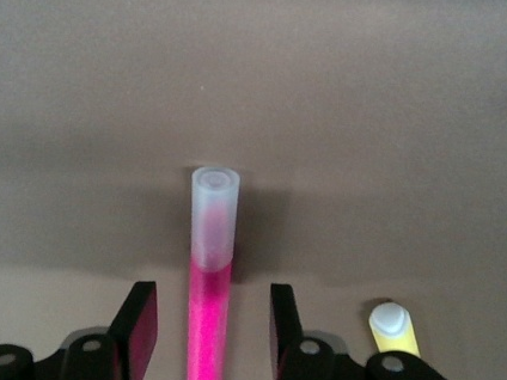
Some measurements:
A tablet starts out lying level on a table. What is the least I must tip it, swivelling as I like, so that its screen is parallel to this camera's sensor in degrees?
Roughly 36 degrees
